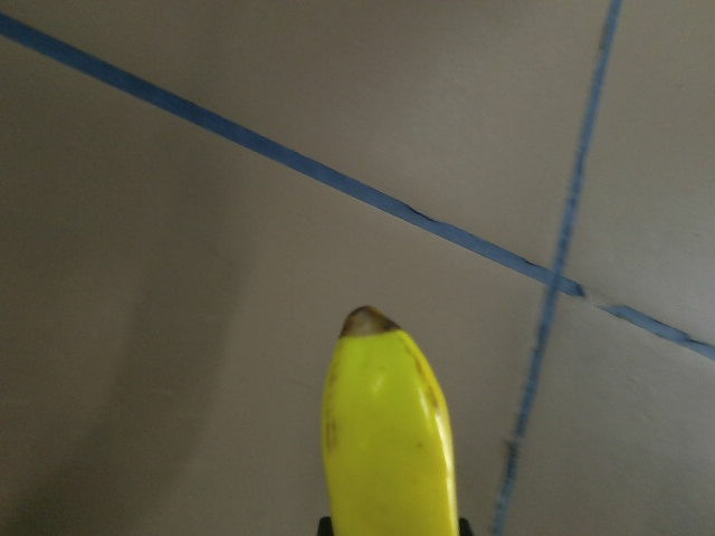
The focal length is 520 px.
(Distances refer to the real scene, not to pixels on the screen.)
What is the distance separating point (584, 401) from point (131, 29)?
364 millimetres

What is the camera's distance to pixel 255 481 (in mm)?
278

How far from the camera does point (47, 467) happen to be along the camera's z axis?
0.244 meters

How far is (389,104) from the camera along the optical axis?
32.0 cm

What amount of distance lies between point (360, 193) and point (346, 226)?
0.022 meters

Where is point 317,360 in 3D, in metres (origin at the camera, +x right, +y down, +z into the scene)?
(-0.023, 0.051, 0.294)

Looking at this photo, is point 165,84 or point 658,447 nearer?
point 165,84

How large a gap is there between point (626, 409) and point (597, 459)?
44 millimetres

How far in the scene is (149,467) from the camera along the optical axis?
0.260 meters

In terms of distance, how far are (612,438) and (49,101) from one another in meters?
0.408

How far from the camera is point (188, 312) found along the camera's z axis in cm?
27.0

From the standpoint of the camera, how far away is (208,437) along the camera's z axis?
0.271m

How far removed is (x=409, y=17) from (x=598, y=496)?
349mm

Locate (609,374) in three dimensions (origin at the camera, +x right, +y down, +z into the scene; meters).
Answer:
(0.182, 0.075, 0.375)

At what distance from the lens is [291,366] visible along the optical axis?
0.947ft

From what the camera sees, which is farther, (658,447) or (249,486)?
(658,447)

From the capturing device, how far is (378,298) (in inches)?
12.19

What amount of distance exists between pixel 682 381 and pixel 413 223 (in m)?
0.259

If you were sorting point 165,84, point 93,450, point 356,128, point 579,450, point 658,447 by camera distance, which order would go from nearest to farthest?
point 93,450, point 165,84, point 356,128, point 579,450, point 658,447

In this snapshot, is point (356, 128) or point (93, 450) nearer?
point (93, 450)

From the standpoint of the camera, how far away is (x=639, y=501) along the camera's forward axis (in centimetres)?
37.9

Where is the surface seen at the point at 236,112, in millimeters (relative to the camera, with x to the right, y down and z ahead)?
(-67, -87, 285)

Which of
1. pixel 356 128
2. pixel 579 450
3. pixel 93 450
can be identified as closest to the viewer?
pixel 93 450
